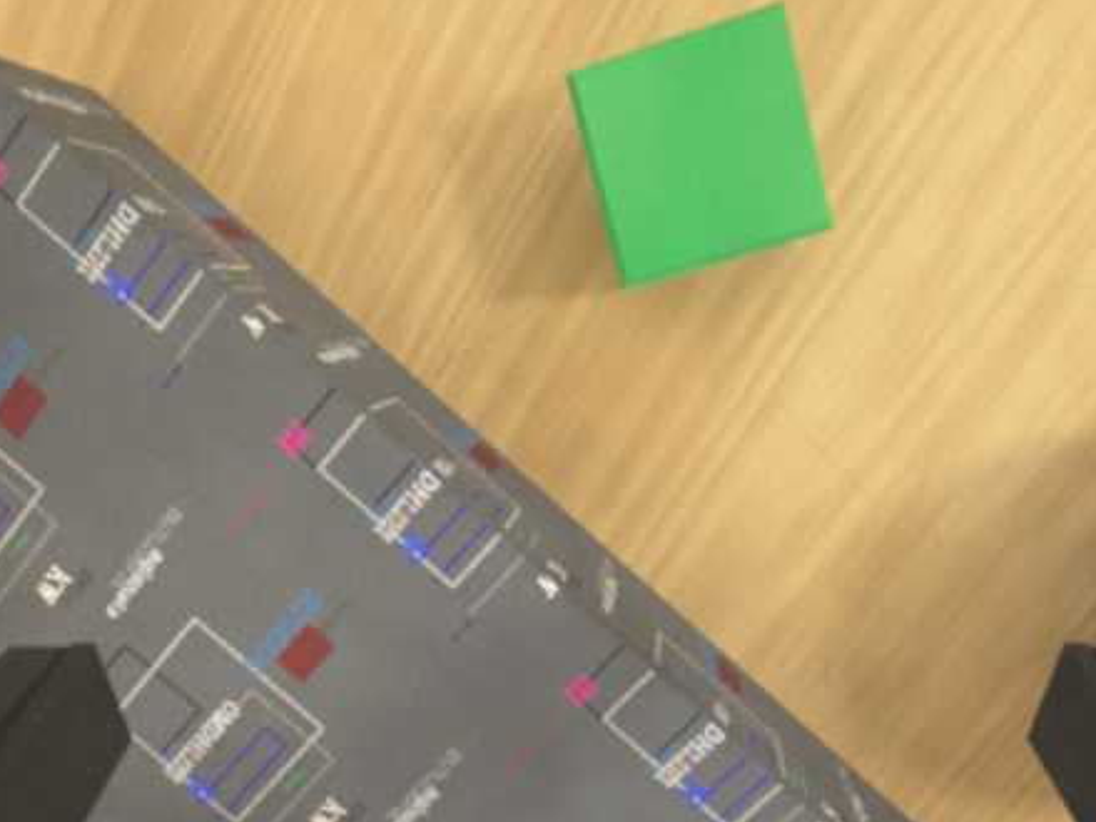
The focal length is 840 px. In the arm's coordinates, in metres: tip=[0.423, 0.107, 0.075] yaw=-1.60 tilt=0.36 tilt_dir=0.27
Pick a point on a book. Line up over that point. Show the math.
Book: at (347, 606)
Going straight down, the gripper lands at: (625, 500)
Gap right in the image ≈ -0.041 m
Gap up in the image ≈ -0.010 m
Image right, in the arm's axes = (cos(yaw), sin(yaw)) = (cos(-1.60), sin(-1.60)) = (-0.029, -1.000)
Image up, in the arm's axes = (-sin(yaw), cos(yaw)) = (1.000, -0.029)
Move = gap right × image right + gap up × image up = -0.041 × (-0.029, -1.000) + (-0.010) × (1.000, -0.029) = (-0.009, 0.041) m
Goal = tip + move = (0.423, 0.107) + (-0.009, 0.041) = (0.414, 0.148) m
Length of the move = √((-0.009)² + 0.041²) = 0.042 m
Lined up before moving (within 0.02 m)? 0.042 ≥ 0.02, so no
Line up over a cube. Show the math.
Cube: at (701, 148)
Going straight down, the gripper lands at: (625, 500)
Gap right in the image ≈ 0.011 m
Gap up in the image ≈ 0.055 m
Image right, in the arm's axes = (cos(yaw), sin(yaw)) = (cos(-1.60), sin(-1.60)) = (-0.029, -1.000)
Image up, in the arm's axes = (-sin(yaw), cos(yaw)) = (1.000, -0.029)
Move = gap right × image right + gap up × image up = 0.011 × (-0.029, -1.000) + 0.055 × (1.000, -0.029) = (0.055, -0.013) m
Goal = tip + move = (0.423, 0.107) + (0.055, -0.013) = (0.478, 0.094) m
Length of the move = √(0.055² + (-0.013)²) = 0.057 m
Lined up before moving (within 0.02 m)? 0.057 ≥ 0.02, so no
